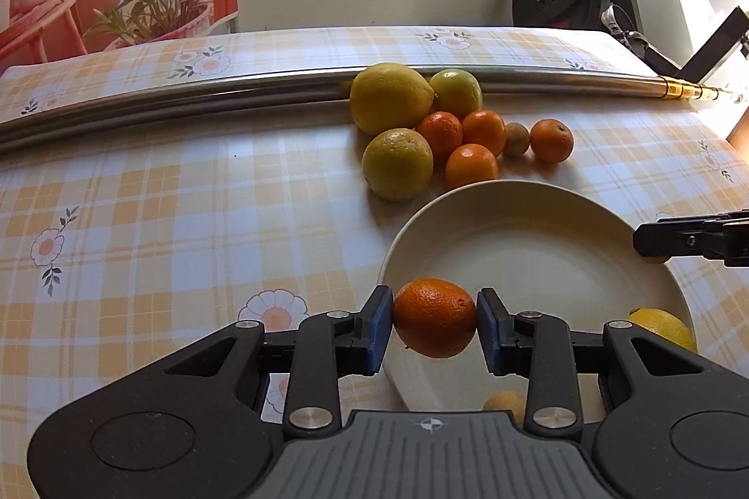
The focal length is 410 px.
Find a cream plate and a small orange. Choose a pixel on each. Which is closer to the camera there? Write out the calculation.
Cream plate: pixel (551, 252), depth: about 26.2 cm
Small orange: pixel (435, 314), depth: about 13.0 cm
Comparison: 13.0 < 26.2
Closer to the camera: small orange
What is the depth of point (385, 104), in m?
0.279
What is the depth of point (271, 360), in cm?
8.8
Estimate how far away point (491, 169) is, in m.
0.272
